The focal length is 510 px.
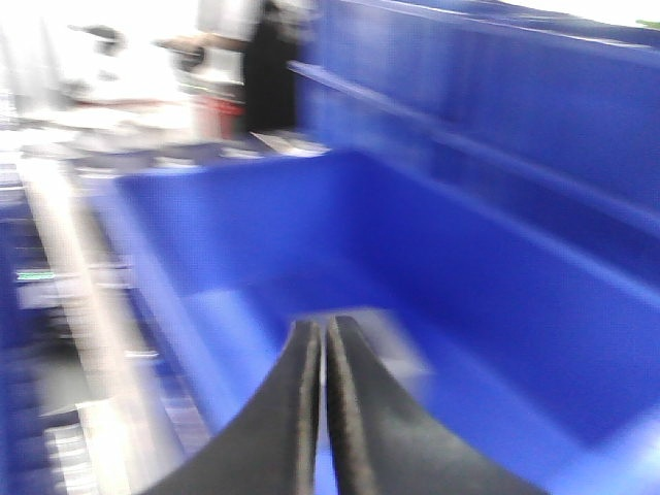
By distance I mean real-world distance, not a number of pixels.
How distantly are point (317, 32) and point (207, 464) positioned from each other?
1022mm

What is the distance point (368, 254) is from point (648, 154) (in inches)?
12.79

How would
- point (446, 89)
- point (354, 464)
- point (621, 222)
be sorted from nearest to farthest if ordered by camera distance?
point (354, 464)
point (621, 222)
point (446, 89)

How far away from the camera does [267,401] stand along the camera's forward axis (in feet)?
0.279

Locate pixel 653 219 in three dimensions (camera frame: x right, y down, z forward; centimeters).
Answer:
(32.9, -0.6, 50.3)

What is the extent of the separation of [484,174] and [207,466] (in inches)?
29.28

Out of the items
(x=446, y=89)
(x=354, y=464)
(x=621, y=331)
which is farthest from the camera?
(x=446, y=89)

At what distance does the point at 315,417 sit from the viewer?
0.292ft

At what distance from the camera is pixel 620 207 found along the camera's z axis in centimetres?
59.8

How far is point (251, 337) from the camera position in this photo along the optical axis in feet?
1.942

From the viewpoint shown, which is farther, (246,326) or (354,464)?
(246,326)

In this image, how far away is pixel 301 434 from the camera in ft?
0.247

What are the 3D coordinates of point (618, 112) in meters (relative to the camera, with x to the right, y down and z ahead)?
(0.340, -0.127, 0.581)

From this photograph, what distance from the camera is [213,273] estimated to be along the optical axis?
552 mm

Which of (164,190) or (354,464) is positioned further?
(164,190)

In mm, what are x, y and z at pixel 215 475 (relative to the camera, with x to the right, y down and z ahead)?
(-13, 31, 63)

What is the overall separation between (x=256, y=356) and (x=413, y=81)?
0.520 metres

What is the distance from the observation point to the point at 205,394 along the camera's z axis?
0.301 metres

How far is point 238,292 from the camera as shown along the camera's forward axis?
2.072 ft

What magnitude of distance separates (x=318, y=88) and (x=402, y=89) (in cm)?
22.4

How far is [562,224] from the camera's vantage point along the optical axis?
2.168 ft
